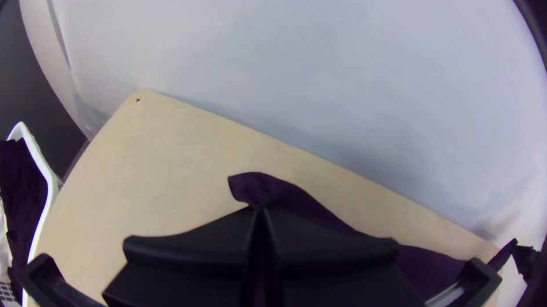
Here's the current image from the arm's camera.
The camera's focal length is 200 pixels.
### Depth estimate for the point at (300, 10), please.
Close to 146 mm.

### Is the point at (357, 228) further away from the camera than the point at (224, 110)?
No.

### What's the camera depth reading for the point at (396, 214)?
Maybe 240 mm.

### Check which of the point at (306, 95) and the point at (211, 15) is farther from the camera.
That would be the point at (306, 95).

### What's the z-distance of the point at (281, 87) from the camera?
The point at (281, 87) sits about 223 mm away.

